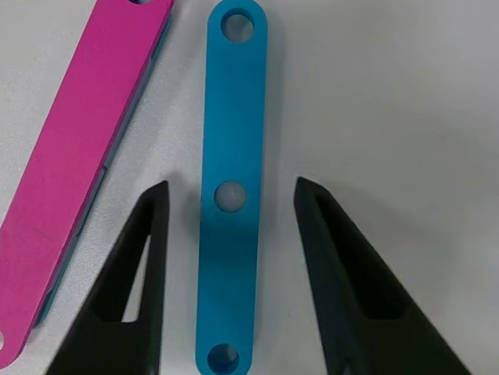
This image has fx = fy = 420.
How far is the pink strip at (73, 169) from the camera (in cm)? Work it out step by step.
Actual size ≈ 2.1 cm
Opposite edges: (32, 152), (100, 181)
Size in the image = sqrt((100 - 32)^2 + (181 - 152)^2) = 74 px
Distance = focal length * actual size / size in the image = 420 * 2.1 / 74 = 11.9 cm
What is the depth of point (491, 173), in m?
0.13
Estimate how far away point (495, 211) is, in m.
0.13
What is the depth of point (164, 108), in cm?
13.1
